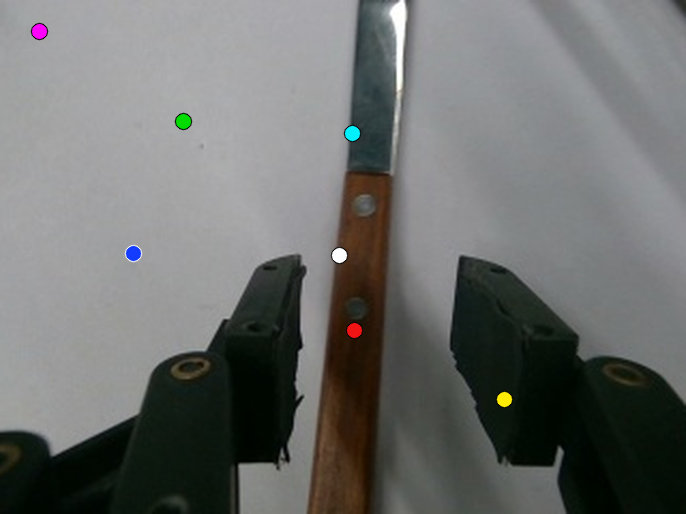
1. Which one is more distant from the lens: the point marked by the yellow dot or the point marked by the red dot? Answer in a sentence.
I think the point marked by the red dot.
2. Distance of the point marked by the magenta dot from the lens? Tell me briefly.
Depth: 0.147 meters.
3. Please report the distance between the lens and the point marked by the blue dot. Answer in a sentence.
That's 0.136 meters.
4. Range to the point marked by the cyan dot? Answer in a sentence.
Its depth is about 0.128 meters.
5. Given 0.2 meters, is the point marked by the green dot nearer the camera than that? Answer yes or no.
Yes
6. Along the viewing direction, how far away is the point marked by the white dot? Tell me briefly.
Estimated at 0.120 meters.
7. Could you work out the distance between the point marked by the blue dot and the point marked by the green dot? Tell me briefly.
0.042 meters or so.
